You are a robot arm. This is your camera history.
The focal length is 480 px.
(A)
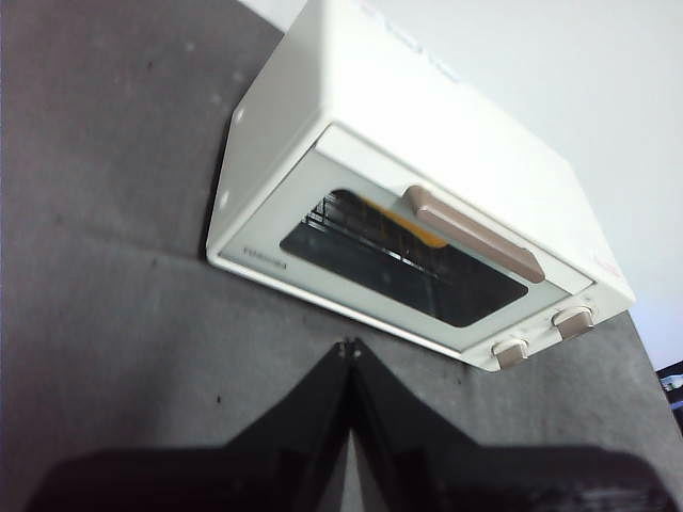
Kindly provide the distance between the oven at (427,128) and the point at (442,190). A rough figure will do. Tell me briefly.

It's about 56 millimetres.

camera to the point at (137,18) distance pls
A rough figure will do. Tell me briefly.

I'd say 545 millimetres.

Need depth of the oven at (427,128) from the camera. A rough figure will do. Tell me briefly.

362 millimetres or so.

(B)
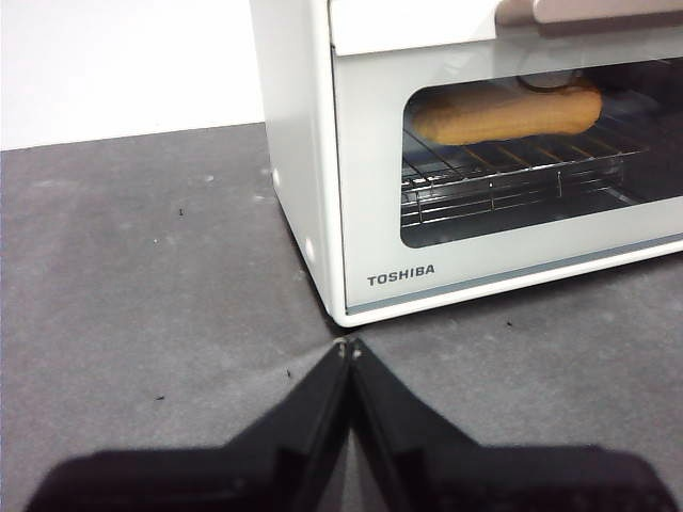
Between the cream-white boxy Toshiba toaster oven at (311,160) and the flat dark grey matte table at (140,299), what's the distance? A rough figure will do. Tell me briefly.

~190 millimetres

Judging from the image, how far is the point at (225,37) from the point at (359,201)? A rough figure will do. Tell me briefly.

Around 508 millimetres, point to point.

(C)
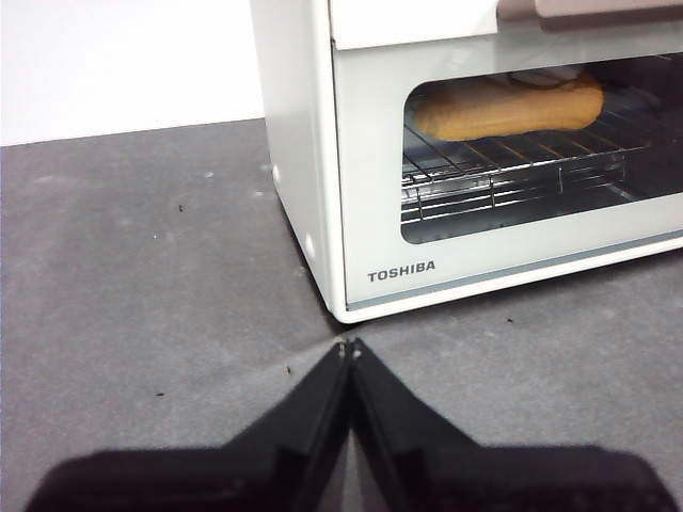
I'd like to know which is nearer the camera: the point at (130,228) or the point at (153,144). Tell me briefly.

Looks like the point at (130,228).

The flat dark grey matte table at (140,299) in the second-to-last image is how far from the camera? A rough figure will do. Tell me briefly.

Looks like 351 millimetres.

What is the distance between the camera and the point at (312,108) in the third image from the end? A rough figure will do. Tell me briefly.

Roughly 306 millimetres from the viewpoint.

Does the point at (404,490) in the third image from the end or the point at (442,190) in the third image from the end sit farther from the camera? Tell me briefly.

The point at (442,190) in the third image from the end sits farther back.

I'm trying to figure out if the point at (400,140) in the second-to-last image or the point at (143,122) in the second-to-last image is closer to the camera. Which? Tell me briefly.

The point at (400,140) in the second-to-last image is nearer.

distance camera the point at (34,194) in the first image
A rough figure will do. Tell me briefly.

Roughly 356 millimetres from the viewpoint.

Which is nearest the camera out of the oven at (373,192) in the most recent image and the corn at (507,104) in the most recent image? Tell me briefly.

Going with the oven.

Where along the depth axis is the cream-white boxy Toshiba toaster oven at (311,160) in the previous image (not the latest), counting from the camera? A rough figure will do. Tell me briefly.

About 239 millimetres.

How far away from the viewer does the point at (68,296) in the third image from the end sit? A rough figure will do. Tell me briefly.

332 millimetres.

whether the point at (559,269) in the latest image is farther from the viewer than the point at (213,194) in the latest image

No.

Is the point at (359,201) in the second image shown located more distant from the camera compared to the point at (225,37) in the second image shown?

No.

